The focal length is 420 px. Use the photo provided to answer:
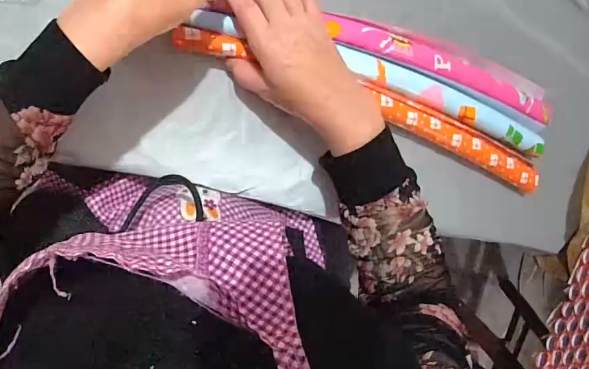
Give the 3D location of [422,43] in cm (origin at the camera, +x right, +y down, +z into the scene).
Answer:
(14.2, -14.1, 40.8)

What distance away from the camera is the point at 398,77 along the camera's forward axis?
0.409 meters

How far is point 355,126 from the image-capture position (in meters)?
0.343

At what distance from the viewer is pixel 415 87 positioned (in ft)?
1.371

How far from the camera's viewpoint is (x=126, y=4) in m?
0.248

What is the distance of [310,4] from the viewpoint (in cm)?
35.1

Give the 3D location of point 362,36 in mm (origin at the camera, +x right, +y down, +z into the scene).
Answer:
(73, -137, 386)

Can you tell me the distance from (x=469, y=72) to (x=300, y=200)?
239mm

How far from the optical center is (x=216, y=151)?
399 mm

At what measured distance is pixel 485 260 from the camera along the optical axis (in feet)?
3.463

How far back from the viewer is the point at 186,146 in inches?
15.33

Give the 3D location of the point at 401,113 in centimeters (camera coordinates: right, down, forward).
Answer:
(11.3, -7.0, 41.7)

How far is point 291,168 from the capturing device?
422mm
